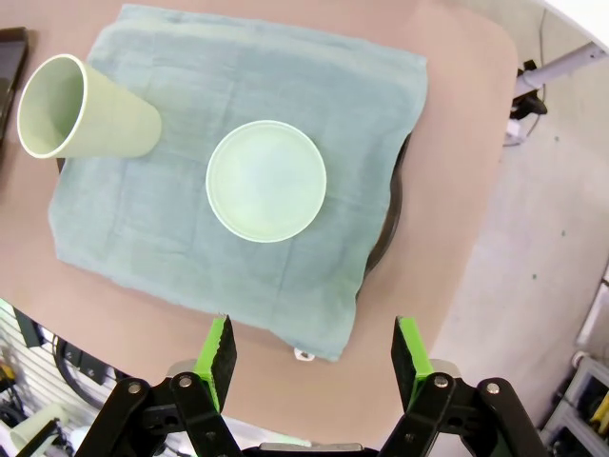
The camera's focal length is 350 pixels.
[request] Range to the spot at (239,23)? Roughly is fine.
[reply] about 35 centimetres
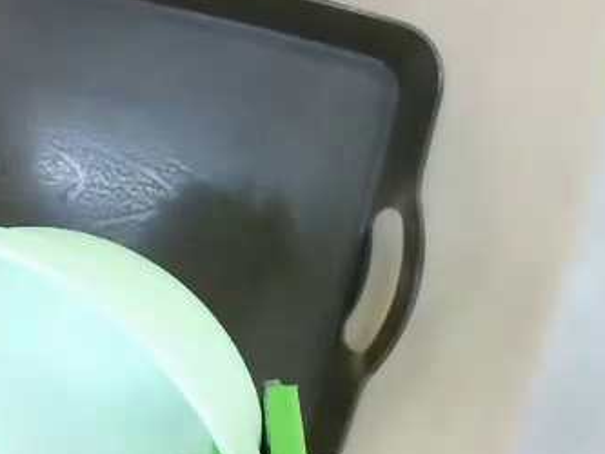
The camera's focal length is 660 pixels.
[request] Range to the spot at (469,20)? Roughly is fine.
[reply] about 38 centimetres
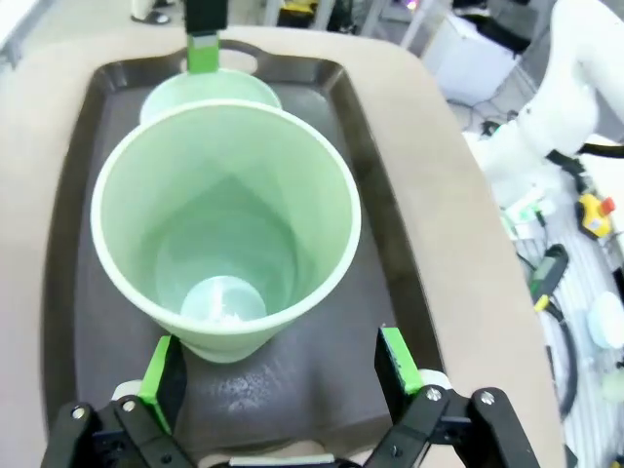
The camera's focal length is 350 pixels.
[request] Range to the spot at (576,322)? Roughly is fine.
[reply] about 51 centimetres
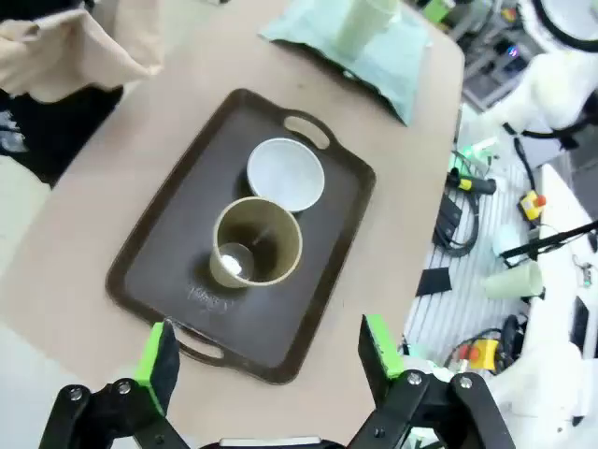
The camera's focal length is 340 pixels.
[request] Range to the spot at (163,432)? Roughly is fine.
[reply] about 8 centimetres
